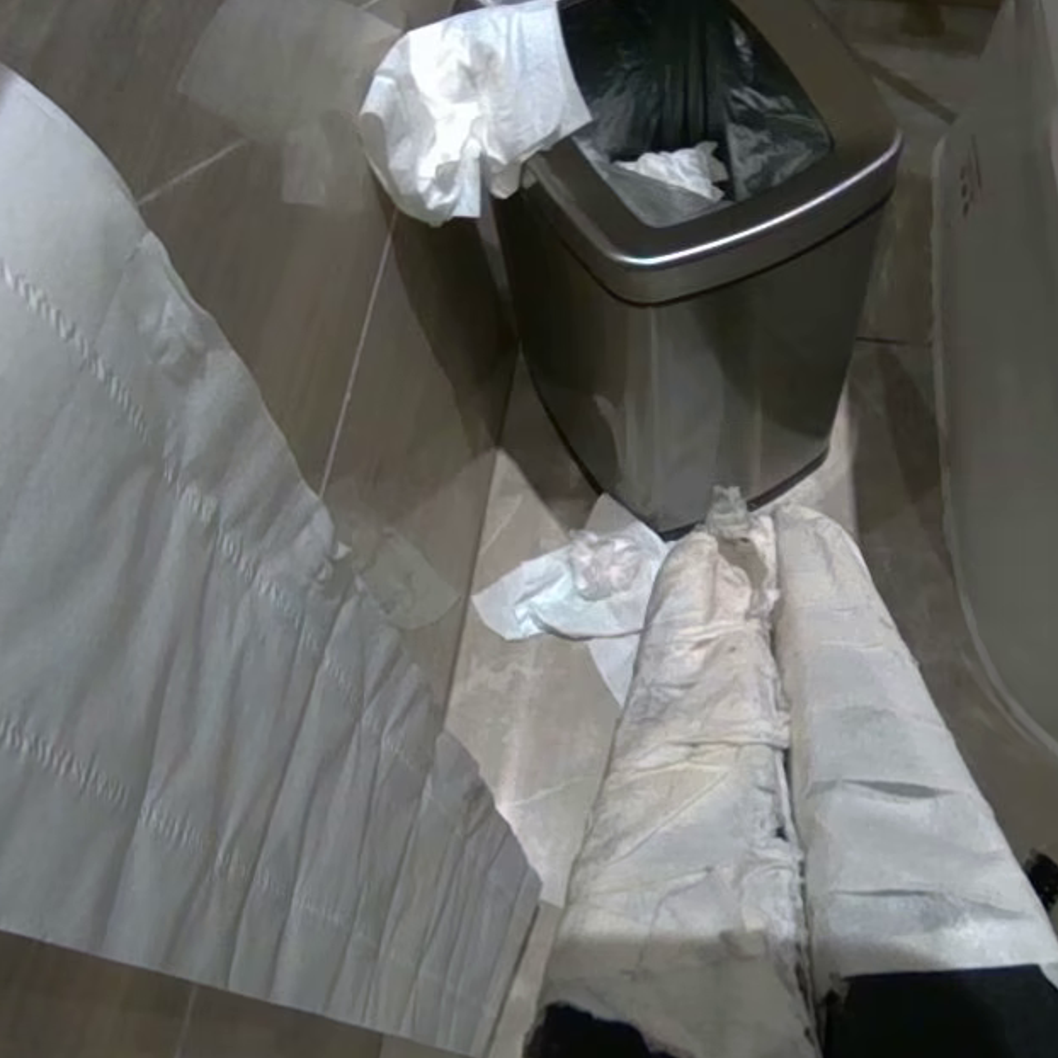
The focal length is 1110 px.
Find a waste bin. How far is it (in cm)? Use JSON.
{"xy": [686, 291], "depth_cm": 53.6}
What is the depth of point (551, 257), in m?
0.573
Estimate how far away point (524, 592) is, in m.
0.782
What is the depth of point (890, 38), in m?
0.975
